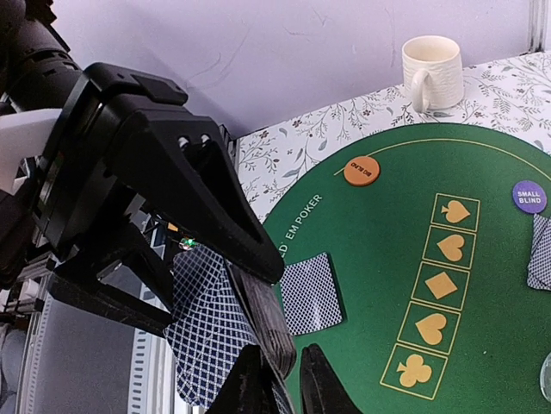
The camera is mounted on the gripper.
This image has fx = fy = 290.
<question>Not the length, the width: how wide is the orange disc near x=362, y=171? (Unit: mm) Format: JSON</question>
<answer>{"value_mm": 51}</answer>
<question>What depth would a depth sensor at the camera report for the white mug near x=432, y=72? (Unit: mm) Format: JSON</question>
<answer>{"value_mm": 342}</answer>
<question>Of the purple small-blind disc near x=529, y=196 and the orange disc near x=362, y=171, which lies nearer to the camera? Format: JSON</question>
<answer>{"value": "purple small-blind disc"}</answer>
